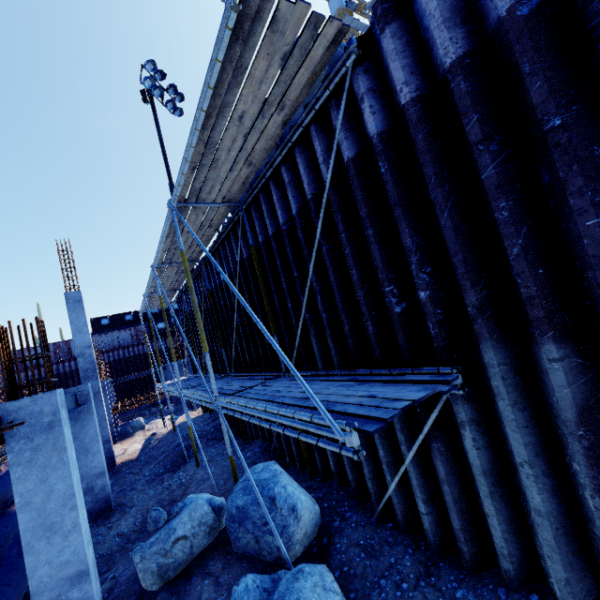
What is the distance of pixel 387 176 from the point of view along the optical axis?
11.7 ft

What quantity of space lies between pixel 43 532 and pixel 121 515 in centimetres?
474

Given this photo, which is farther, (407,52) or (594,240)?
(407,52)

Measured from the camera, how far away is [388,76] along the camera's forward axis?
3.45 meters

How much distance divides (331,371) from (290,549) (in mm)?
2529

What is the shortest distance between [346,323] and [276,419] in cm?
186

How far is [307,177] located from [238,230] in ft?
10.1

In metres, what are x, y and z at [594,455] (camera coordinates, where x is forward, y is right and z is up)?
(2.42, 2.38, -1.25)

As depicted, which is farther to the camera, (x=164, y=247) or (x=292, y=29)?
(x=164, y=247)

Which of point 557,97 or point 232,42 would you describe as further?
point 232,42

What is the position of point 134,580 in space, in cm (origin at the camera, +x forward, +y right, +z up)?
(506, -279, -473)

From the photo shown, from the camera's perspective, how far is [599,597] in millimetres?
2656

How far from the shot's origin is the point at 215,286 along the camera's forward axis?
32.4ft

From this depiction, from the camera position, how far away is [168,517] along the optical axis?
675 centimetres

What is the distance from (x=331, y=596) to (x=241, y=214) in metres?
6.68

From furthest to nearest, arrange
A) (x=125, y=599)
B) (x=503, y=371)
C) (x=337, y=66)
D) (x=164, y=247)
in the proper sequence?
1. (x=164, y=247)
2. (x=125, y=599)
3. (x=337, y=66)
4. (x=503, y=371)

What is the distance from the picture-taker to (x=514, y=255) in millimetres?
2631

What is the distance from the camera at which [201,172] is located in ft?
17.3

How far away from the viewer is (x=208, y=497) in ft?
18.3

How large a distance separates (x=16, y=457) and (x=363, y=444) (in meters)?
4.87

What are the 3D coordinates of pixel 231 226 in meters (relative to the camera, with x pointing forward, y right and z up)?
(7.53, -1.73, 1.85)

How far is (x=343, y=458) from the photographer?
17.6 ft

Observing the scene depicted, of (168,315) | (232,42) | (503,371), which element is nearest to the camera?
(503,371)
